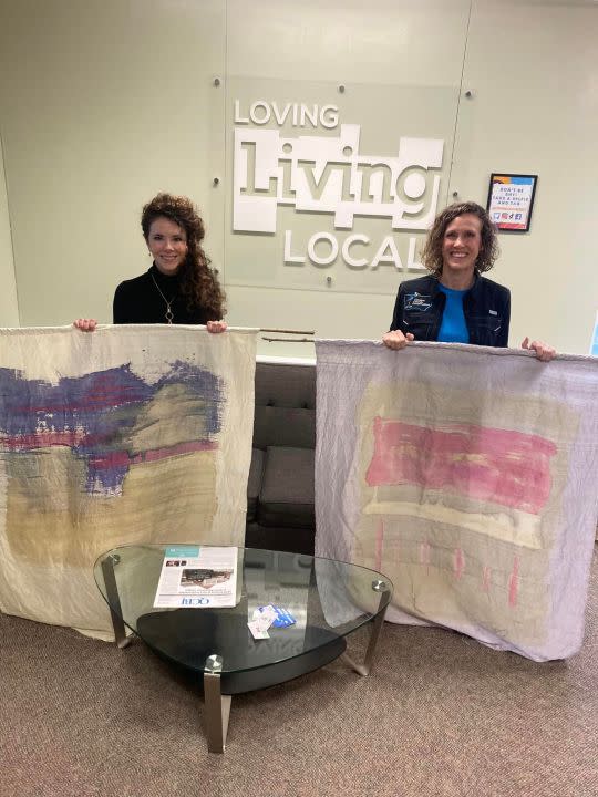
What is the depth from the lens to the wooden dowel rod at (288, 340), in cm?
249.0
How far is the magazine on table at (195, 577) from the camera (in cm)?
141.4
